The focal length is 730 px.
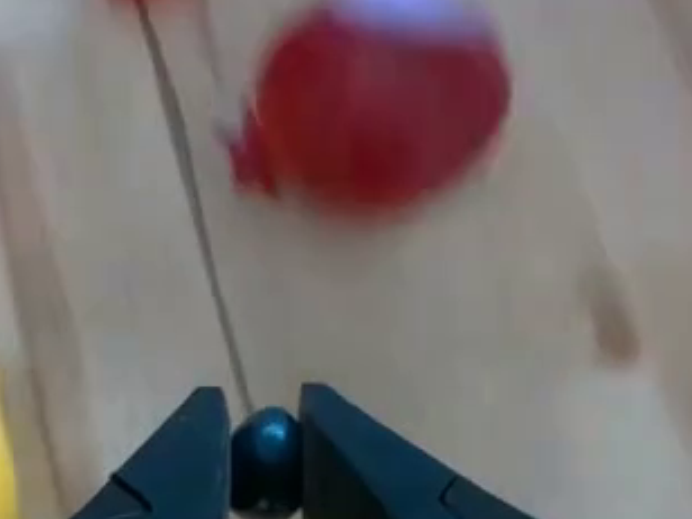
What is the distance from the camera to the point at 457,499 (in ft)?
0.235

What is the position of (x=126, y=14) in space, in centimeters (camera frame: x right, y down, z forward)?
(-5.3, -5.9, 17.4)

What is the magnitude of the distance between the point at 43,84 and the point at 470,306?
11.1 cm

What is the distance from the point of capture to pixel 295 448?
3.95 inches

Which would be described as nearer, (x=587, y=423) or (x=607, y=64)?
(x=587, y=423)

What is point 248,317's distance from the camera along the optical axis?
0.160 m

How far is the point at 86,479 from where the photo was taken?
14.6 centimetres

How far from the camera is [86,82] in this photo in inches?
6.62

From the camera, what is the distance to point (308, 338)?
0.161 m

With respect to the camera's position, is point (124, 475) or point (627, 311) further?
point (627, 311)

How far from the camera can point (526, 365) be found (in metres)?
0.167

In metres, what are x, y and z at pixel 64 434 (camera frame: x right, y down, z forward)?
(-0.060, 0.038, 0.147)

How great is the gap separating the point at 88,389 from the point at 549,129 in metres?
0.121

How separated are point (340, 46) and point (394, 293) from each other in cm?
5.6

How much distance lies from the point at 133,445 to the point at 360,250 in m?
0.066

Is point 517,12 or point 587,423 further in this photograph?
point 517,12

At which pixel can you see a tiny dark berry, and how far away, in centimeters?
(263, 466), 9.8 centimeters

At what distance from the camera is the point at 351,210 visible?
0.495 ft
